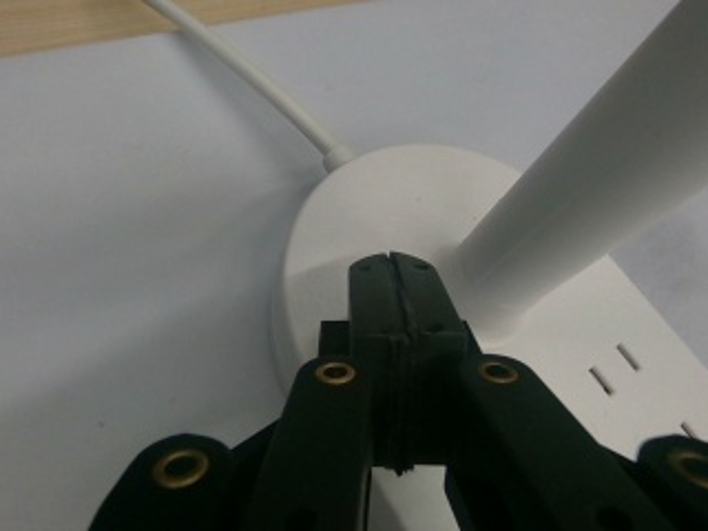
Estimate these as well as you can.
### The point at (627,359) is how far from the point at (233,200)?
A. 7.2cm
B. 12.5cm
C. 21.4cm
B. 12.5cm

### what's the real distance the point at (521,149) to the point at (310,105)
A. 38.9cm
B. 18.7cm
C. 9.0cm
C. 9.0cm

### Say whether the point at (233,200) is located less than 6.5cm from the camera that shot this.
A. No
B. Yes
A. No

